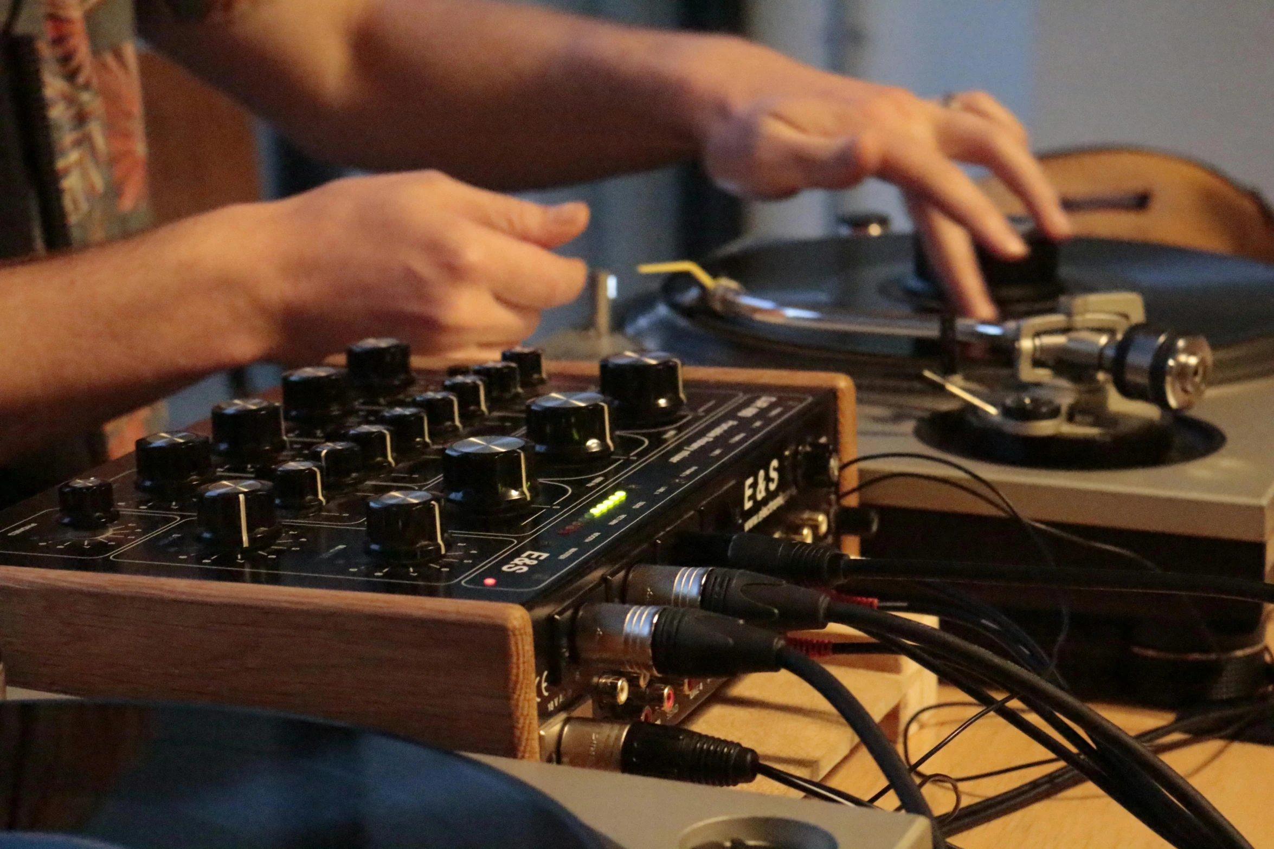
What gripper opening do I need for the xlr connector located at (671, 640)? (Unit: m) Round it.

I'd say 0.02 meters.

